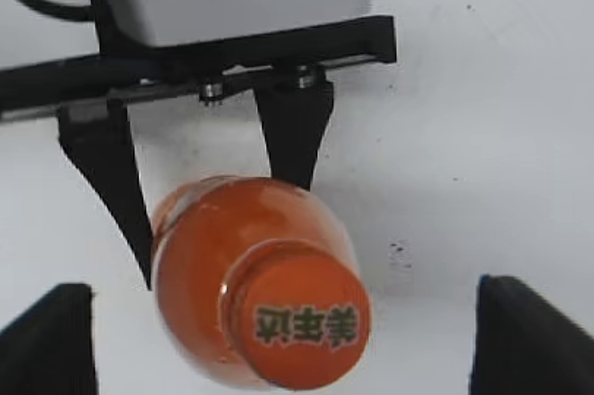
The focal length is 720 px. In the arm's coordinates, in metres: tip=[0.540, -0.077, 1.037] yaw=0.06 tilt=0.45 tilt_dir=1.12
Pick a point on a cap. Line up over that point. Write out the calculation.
Cap: at (297, 316)
Going straight down, the gripper lands at: (251, 301)
Error right in the picture ≈ 0.009 m
Error up in the picture ≈ -0.004 m
Picture right, in the arm's axes = (cos(yaw), sin(yaw)) = (cos(0.06), sin(0.06)) = (0.998, 0.060)
Picture up, in the arm's axes = (-sin(yaw), cos(yaw)) = (-0.060, 0.998)
Move = error right * picture right + error up * picture up = 0.009 * (0.998, 0.060) + (-0.004) * (-0.060, 0.998) = (0.009, -0.003) m
New position = tip + move = (0.540, -0.077) + (0.009, -0.003) = (0.549, -0.080) m
Distance to move = sqrt(0.009^2 + (-0.003)^2) = 0.009 m
Already lined up (within 0.02 m)? 0.009 < 0.02, so yes
